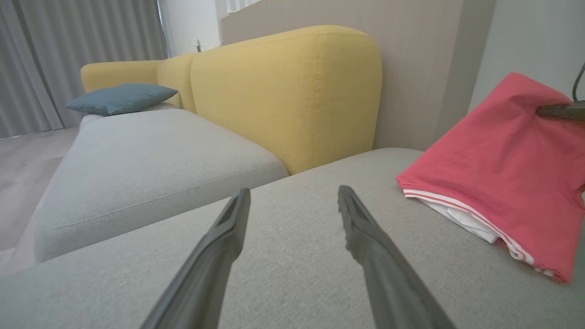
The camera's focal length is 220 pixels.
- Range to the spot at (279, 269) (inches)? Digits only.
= 8.9
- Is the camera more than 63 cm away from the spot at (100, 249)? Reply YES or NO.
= NO
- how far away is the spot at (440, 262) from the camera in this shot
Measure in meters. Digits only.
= 0.232
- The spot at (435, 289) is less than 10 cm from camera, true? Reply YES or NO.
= NO
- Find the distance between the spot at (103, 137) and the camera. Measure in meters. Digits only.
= 0.769
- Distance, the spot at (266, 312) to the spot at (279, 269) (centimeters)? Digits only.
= 4.5
